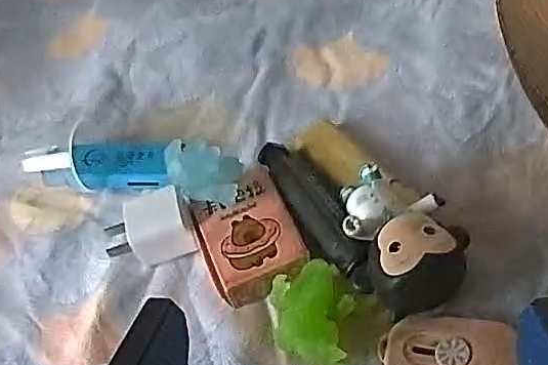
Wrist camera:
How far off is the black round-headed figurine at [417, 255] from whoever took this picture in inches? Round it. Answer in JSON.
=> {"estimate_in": 9}
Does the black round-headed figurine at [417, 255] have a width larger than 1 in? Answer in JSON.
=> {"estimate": true}
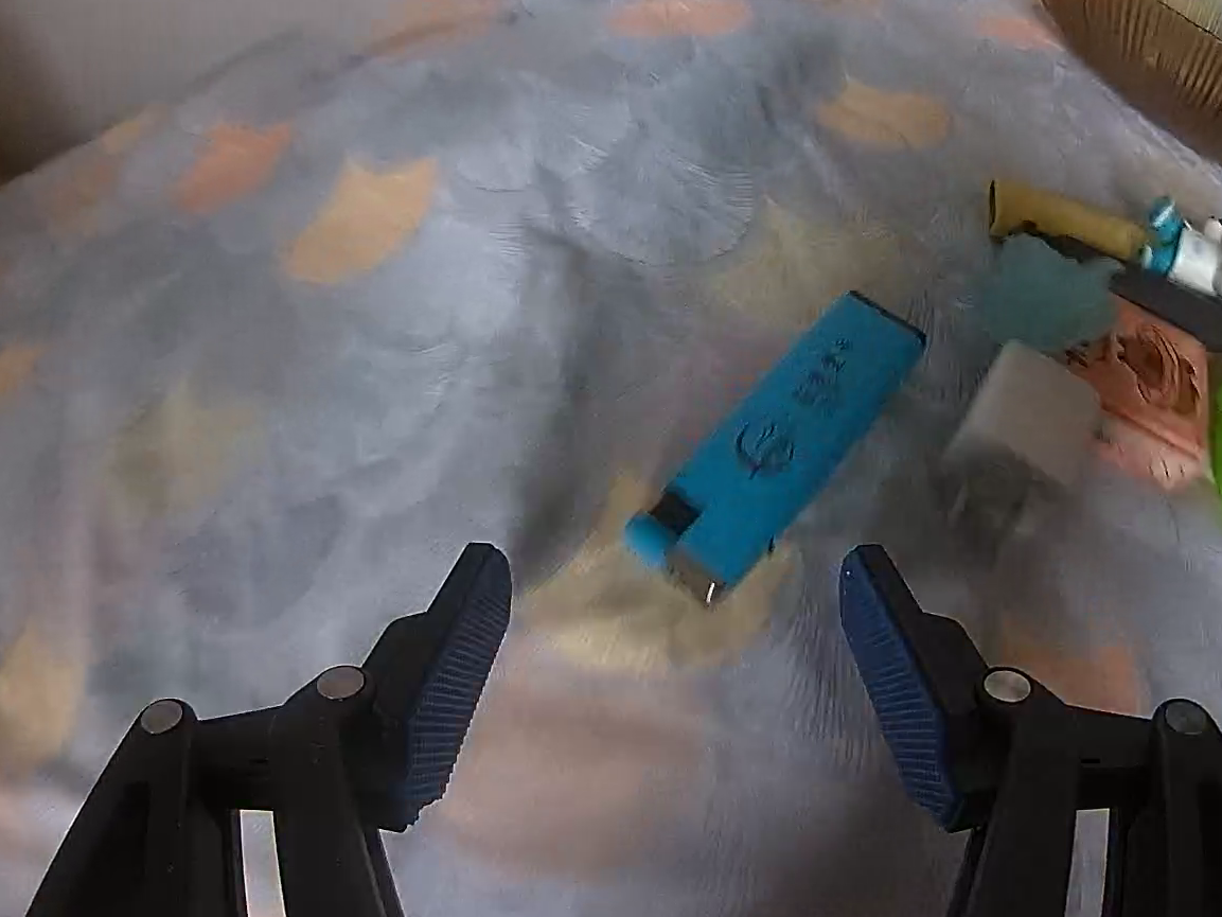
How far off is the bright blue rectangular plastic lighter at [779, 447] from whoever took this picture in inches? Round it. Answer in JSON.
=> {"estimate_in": 5}
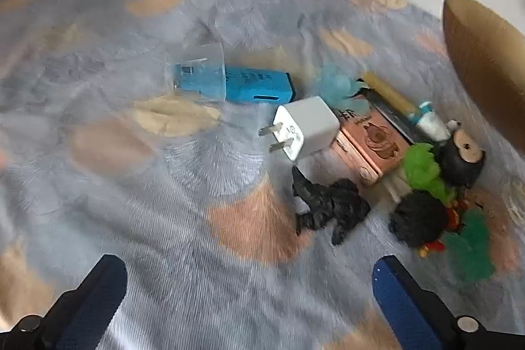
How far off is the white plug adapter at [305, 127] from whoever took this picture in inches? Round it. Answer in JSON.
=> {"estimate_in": 7}
